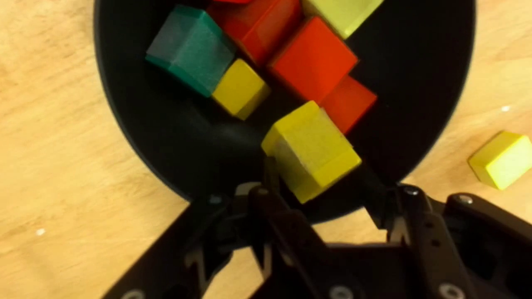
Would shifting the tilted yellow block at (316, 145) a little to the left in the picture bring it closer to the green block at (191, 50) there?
Yes
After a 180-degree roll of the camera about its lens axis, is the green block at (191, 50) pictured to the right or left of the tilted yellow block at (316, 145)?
Right
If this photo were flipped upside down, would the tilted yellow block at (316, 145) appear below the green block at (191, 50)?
No
